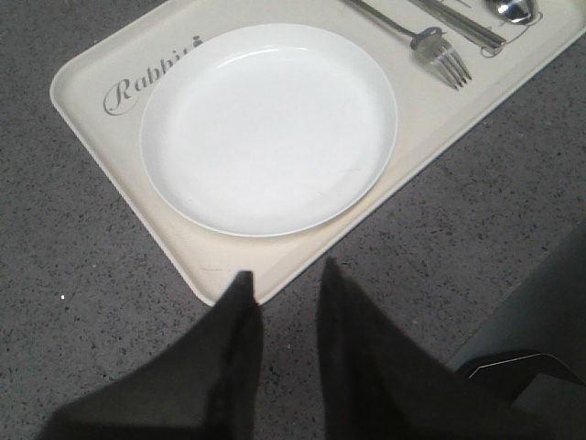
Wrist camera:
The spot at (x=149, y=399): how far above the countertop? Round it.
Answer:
21 cm.
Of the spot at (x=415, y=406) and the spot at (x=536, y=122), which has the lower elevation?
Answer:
The spot at (x=536, y=122).
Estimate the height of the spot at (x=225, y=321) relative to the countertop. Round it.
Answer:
19 cm.
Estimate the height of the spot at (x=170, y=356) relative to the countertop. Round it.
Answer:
20 cm.
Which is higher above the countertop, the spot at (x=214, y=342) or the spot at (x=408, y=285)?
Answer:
The spot at (x=214, y=342).
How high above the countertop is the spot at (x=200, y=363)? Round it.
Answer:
20 cm.
